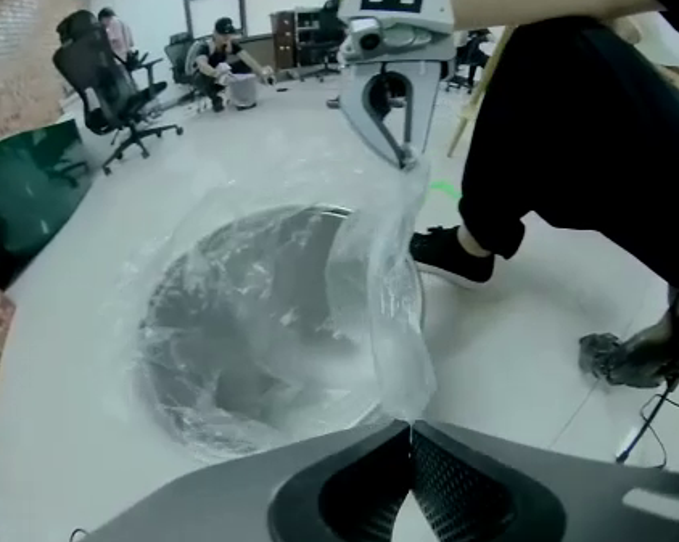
I need to know if the surface at (562, 427) is closer than 5.1 inches to the camera. (yes/no)
=> No.
Estimate how far the surface at (292, 134) lies from the surface at (494, 369) in the physical scene. No need to be exact.
=> About 61 inches.
How much further from the lens than the surface at (576, 301) is the surface at (292, 134)? No need to be exact.
=> About 37 inches.
Give the depth of the surface at (618, 316) relative to the camera. No need to be exact.
=> About 16 inches.
What's the length of the vector from the surface at (460, 356) to the surface at (576, 301)? No need to be exact.
=> About 17 inches.
What's the depth to the surface at (494, 369)? No need to be exact.
=> About 16 inches.
